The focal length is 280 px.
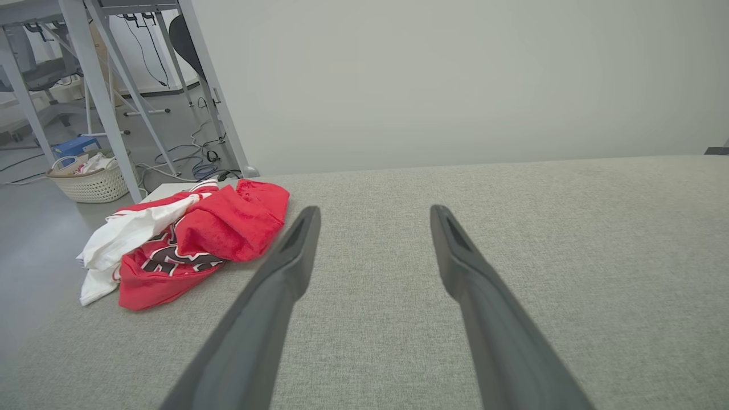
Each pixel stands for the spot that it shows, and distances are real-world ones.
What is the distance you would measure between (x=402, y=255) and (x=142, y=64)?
2.90 meters

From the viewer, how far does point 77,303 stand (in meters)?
0.28

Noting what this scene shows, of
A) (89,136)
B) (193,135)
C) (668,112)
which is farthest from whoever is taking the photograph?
(193,135)

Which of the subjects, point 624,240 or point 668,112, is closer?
point 624,240

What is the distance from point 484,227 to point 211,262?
29.6 cm

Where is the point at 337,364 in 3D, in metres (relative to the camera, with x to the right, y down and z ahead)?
(-0.020, 0.130, 0.212)

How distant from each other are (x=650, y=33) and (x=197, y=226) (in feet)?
2.57

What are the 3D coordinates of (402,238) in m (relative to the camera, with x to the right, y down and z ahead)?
(0.044, 0.048, 0.311)

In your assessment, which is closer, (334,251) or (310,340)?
(310,340)

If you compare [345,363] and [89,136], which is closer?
[345,363]

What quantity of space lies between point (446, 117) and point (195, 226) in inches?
21.10

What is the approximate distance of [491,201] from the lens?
0.35m

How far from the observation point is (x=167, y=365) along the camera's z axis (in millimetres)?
221

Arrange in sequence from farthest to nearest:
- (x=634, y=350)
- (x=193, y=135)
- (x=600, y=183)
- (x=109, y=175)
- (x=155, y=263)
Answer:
(x=193, y=135) > (x=109, y=175) > (x=600, y=183) > (x=155, y=263) > (x=634, y=350)

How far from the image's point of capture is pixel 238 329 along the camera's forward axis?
0.06 meters

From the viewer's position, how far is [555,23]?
48.5cm

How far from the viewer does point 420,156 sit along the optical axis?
2.232 feet

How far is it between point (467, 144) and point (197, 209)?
1.869 ft

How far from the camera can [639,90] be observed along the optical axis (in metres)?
0.53

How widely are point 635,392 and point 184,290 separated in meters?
0.38

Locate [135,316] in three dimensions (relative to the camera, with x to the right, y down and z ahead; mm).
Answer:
(-222, 117, 261)

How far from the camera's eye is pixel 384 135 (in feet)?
2.16

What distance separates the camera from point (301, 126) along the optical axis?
26.33 inches
